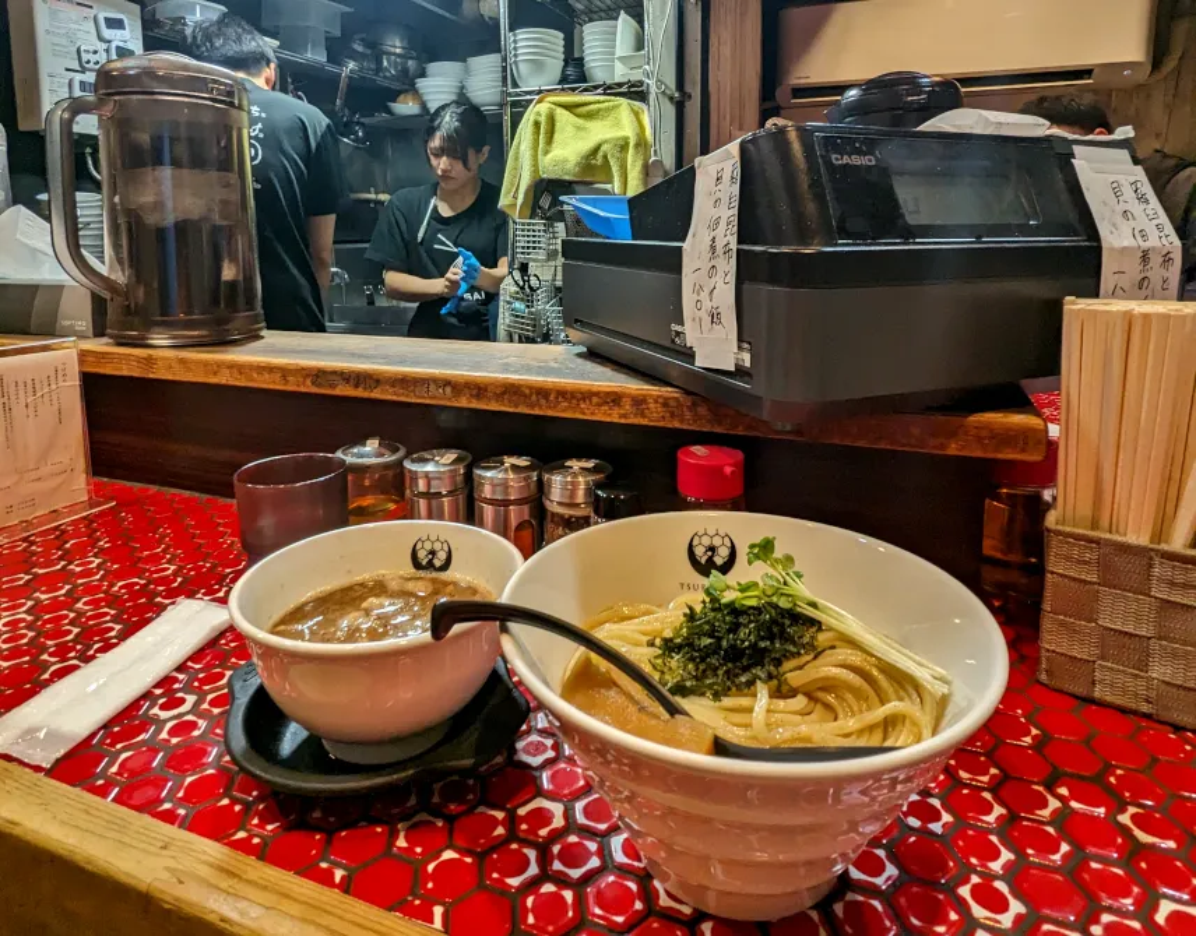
In the real world, how wide is the stainless steel water pitcher?
6.6 inches

Distance of the wooden bamboo chopstick at column 1131, row 419 from the lens?
21.3 inches

Which object has the greater depth, the stainless steel water pitcher or the black ceramic tray?
the stainless steel water pitcher

